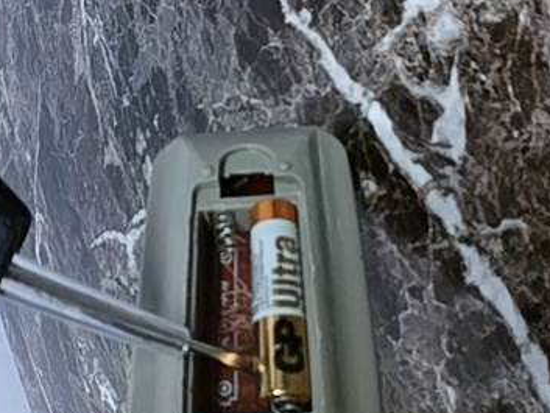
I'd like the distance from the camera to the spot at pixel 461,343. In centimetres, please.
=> 12.3 cm.
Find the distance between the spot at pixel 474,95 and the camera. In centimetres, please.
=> 10.9 cm.
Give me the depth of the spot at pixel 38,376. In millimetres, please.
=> 417 mm.
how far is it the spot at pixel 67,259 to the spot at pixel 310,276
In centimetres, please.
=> 23.6 cm.
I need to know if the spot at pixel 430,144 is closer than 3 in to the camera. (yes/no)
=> No.
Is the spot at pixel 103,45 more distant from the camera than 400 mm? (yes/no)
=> No.
